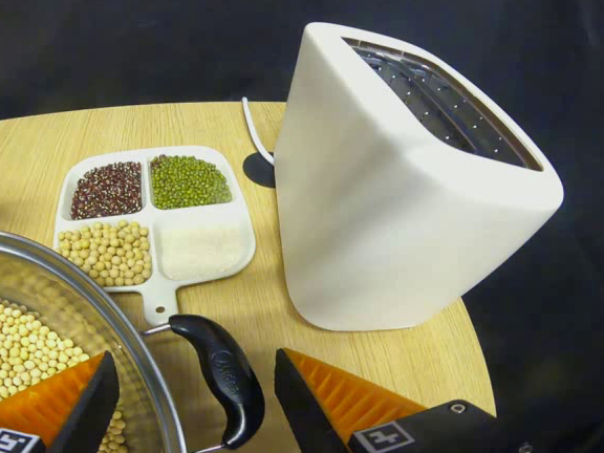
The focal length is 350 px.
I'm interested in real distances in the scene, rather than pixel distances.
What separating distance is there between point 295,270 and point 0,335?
0.191m

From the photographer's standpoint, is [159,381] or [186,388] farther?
[186,388]

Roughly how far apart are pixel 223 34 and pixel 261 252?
34.0 centimetres

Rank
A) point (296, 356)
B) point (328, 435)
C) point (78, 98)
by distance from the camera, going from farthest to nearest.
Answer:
point (78, 98) > point (296, 356) > point (328, 435)

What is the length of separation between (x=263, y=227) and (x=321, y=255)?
106mm

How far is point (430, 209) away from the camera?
0.413 ft

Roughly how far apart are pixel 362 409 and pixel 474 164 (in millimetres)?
107

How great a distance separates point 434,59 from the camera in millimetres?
232

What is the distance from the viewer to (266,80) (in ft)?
1.500

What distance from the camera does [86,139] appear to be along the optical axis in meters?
0.299

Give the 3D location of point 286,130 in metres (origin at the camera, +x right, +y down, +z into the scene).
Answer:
(-0.010, -0.090, 0.272)

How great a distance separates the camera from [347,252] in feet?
0.520

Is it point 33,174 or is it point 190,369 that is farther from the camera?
point 33,174

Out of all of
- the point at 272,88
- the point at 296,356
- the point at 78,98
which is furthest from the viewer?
the point at 272,88

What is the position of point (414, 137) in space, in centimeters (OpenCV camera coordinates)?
(4.5, -3.6, 12.0)

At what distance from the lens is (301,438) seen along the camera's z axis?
104mm

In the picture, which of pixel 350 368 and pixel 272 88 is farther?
pixel 272 88

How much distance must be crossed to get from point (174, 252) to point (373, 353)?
0.163 meters

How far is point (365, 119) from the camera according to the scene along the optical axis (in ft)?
0.438

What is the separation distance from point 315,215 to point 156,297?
11.1 cm

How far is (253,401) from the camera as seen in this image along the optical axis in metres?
0.120

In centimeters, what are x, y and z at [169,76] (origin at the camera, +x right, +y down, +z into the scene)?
(-17.0, -24.0, 39.7)

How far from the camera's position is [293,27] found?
1.304ft
